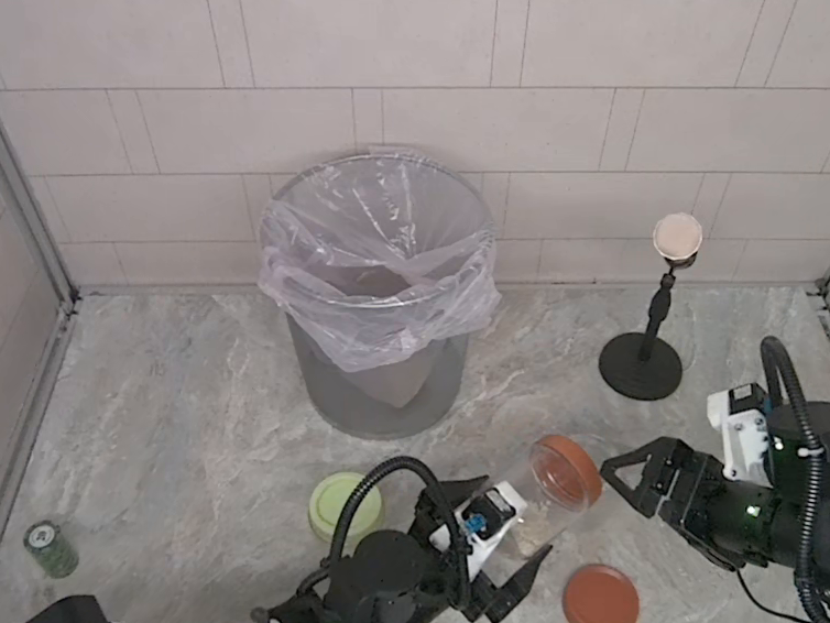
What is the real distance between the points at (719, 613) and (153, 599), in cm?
63.1
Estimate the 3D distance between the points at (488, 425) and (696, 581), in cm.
31.5
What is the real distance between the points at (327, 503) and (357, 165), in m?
0.406
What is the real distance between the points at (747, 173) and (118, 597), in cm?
97.1
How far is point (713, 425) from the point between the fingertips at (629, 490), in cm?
9.8
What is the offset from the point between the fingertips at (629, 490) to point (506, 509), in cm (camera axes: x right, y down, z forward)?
-12.1, 0.3, -7.6
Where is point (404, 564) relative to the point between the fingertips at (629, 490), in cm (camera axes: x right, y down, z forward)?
-20.5, 3.6, -12.2
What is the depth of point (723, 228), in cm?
118.4
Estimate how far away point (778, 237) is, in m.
1.203
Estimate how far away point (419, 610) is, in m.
0.684
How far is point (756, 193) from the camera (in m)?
1.145
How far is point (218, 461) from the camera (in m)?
1.031
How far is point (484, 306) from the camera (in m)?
0.869
